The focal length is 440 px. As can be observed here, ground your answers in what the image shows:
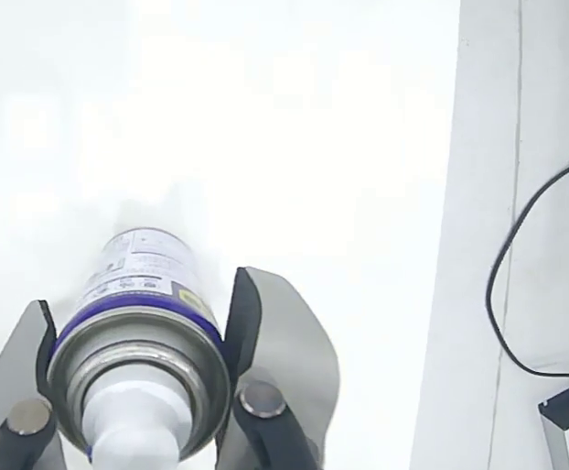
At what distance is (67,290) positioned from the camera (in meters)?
0.172

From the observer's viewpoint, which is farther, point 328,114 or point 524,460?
point 524,460

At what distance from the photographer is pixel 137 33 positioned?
15.8 cm

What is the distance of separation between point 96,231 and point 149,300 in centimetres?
9.3

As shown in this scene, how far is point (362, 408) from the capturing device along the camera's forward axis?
0.226 m

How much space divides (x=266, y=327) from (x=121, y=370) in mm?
32

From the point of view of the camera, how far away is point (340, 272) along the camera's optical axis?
8.03 inches

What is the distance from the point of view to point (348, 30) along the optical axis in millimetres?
180

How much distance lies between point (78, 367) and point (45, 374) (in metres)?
0.013

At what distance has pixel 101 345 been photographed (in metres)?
0.082

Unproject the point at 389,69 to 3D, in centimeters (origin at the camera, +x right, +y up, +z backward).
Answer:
(3.9, 6.2, -18.8)

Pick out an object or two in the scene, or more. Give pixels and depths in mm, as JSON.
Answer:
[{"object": "spray can", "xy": [144, 278], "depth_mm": 102}, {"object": "white cap", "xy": [132, 432], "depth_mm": 70}, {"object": "white table", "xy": [43, 30], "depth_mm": 148}]

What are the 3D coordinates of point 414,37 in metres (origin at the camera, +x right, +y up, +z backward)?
(0.048, 0.073, -0.187)

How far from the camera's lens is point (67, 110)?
15.6 centimetres

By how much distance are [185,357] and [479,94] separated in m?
0.901

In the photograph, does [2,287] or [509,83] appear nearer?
[2,287]

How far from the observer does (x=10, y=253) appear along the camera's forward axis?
162 millimetres

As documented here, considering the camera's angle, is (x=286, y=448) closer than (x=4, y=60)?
Yes
